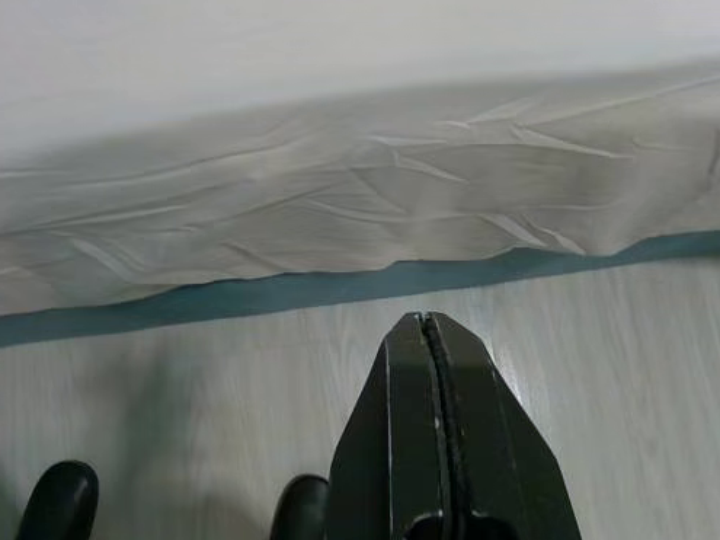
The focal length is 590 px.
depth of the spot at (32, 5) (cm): 33.9
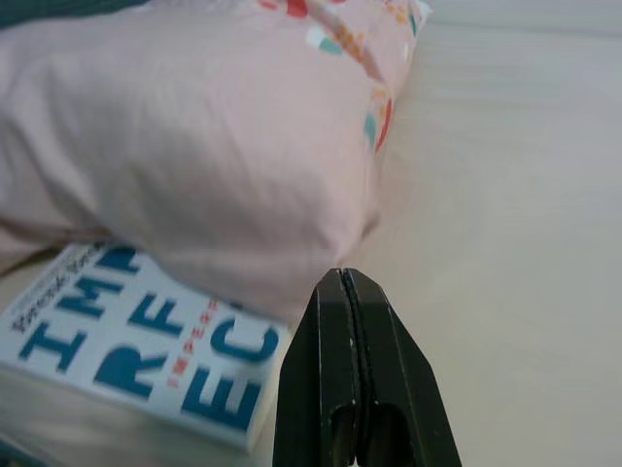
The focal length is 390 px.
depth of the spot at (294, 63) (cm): 29.2
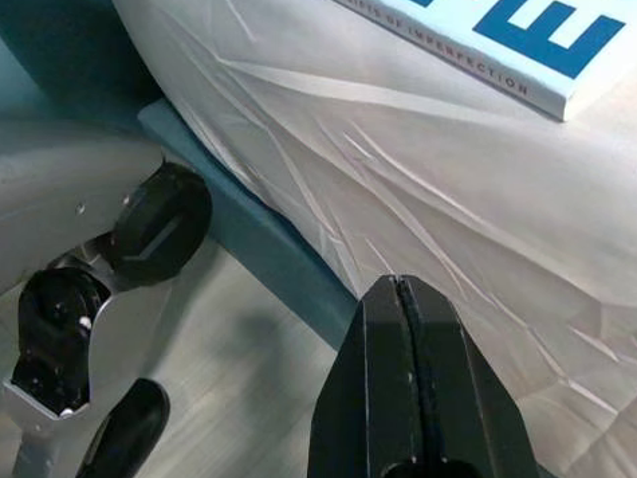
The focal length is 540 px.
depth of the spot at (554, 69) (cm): 16.4
